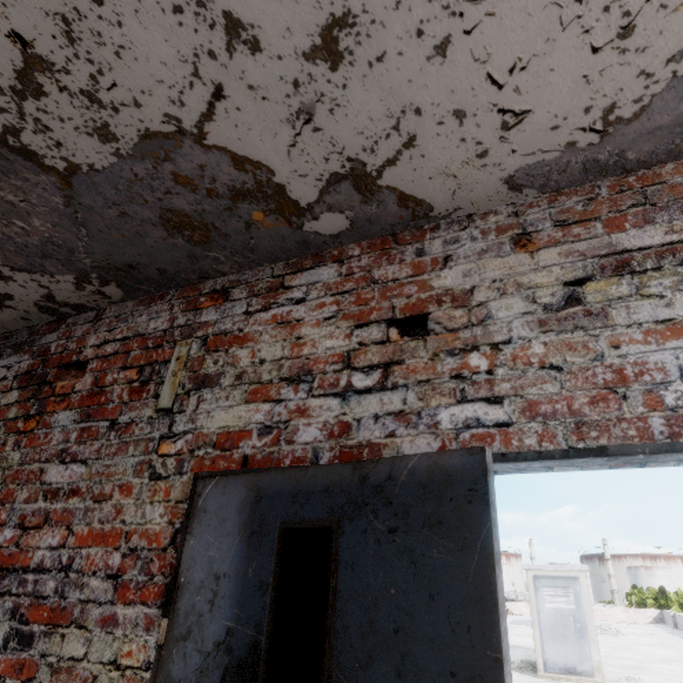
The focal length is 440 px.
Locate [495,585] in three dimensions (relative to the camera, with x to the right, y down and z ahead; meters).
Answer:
(0.36, 0.57, 0.99)

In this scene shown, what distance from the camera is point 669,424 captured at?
115 cm

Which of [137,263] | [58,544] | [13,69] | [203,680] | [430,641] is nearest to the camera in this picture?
[430,641]

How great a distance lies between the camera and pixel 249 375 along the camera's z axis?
193cm

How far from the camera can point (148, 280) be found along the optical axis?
7.90 ft

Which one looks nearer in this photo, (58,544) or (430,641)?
(430,641)

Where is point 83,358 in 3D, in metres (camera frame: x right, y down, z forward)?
(-1.41, 0.10, 2.53)

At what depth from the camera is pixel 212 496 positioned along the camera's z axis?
1.68 meters

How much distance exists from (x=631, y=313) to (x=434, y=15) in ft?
3.41

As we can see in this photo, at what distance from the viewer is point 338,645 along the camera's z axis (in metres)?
1.15

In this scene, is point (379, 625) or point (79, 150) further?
point (79, 150)

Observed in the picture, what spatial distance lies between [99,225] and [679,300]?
7.47ft

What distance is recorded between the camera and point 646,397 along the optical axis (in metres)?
1.21

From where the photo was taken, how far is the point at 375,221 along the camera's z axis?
189 cm

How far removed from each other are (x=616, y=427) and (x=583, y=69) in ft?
3.46

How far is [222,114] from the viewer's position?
1.52 metres

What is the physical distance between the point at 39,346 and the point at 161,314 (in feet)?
3.18

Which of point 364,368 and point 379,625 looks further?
point 364,368

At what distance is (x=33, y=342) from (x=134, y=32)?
7.17 feet

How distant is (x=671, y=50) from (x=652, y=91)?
0.12m

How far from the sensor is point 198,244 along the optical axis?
6.95 ft

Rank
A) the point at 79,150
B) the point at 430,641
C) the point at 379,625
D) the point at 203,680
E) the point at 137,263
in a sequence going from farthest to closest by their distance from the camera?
the point at 137,263 → the point at 79,150 → the point at 203,680 → the point at 379,625 → the point at 430,641

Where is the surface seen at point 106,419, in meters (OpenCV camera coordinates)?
(-1.13, 0.38, 2.21)
